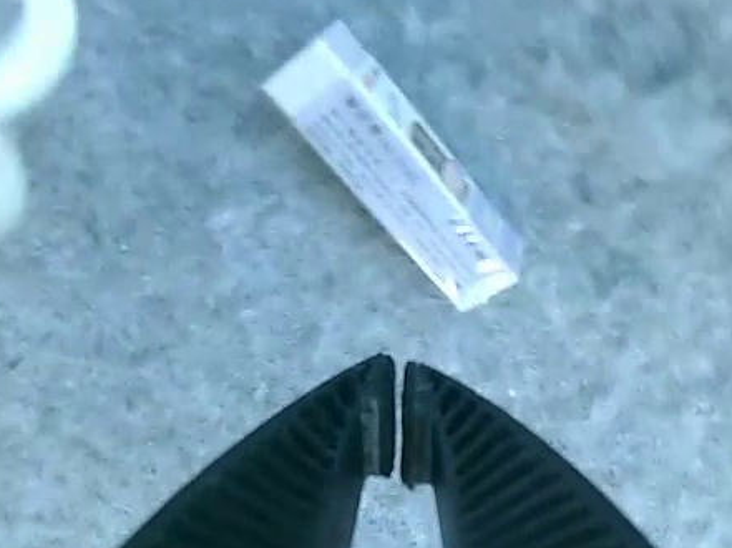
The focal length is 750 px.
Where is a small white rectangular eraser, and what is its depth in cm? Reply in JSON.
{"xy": [397, 186], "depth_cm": 14.5}
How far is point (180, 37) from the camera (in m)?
0.148
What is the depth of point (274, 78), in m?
0.137
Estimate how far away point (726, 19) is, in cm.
14.3
